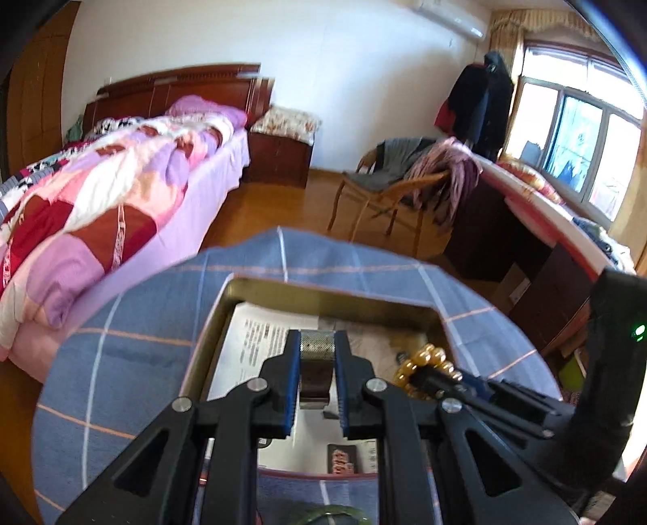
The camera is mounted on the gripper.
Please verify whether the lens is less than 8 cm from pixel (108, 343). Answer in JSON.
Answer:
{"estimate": false}
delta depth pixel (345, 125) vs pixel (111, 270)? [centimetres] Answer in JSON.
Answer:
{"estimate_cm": 159.3}
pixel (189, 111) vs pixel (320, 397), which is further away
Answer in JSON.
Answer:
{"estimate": "pixel (189, 111)"}
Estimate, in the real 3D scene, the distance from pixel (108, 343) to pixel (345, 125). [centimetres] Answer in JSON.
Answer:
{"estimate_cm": 234.7}
